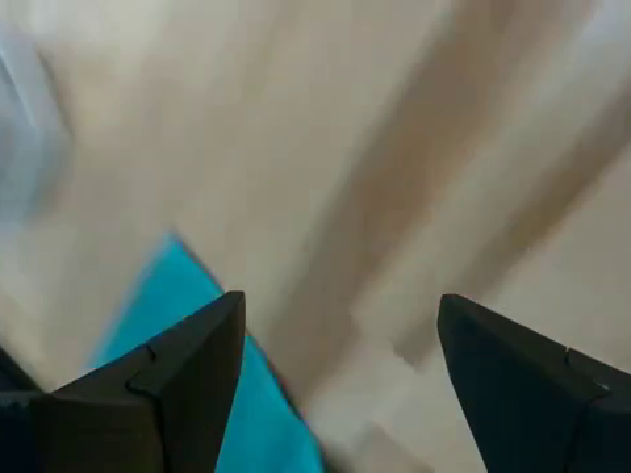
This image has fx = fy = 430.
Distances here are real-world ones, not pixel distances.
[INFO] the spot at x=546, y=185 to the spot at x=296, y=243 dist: 11.0 cm.
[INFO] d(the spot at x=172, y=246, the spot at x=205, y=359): 16.9 cm.
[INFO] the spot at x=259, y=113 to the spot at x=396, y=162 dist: 6.6 cm.
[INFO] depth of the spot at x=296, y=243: 20.6 cm.
